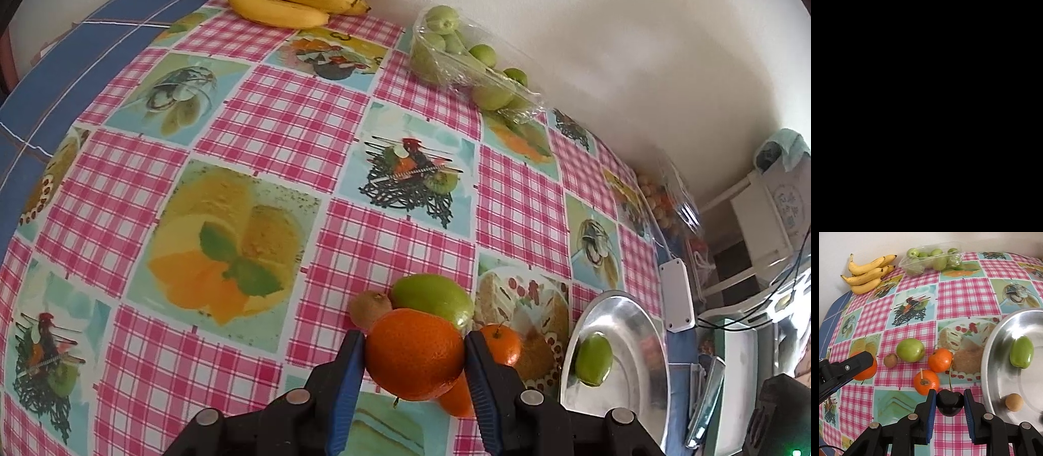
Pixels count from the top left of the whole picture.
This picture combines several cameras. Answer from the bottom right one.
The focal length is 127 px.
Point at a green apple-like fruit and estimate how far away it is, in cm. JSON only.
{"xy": [910, 350], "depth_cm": 18.3}
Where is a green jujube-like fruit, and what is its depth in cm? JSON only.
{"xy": [1021, 352], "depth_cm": 15.1}
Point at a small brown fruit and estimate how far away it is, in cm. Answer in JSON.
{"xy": [890, 360], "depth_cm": 19.8}
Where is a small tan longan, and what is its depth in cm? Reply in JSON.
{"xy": [1013, 402], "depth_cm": 14.3}
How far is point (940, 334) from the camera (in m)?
0.220
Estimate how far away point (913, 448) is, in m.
0.055
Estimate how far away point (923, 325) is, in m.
0.233
